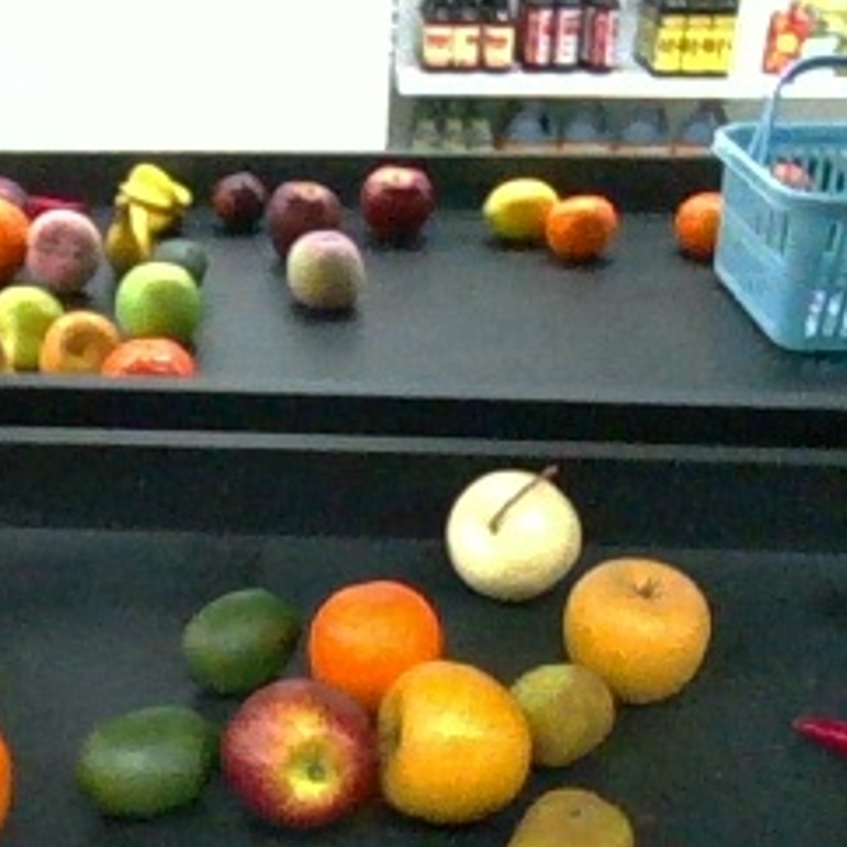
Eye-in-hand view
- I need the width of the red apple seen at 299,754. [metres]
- 0.082 metres
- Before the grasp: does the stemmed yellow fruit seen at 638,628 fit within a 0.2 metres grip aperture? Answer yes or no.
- yes
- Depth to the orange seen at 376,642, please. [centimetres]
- 79.0 centimetres
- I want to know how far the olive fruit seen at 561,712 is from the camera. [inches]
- 30.1 inches
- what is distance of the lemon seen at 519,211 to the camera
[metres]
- 1.623 metres
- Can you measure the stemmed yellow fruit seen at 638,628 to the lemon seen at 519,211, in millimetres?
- 944 millimetres
